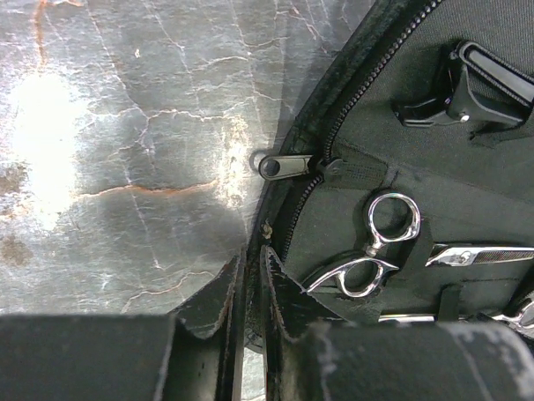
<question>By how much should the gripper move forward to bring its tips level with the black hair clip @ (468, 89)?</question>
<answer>0.043 m.</answer>
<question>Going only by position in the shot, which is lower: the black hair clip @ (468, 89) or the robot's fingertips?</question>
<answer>The robot's fingertips.</answer>
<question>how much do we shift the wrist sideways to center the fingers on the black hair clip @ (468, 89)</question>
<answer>0.086 m to the right.</answer>
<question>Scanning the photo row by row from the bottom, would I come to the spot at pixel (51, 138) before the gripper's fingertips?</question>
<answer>No.</answer>
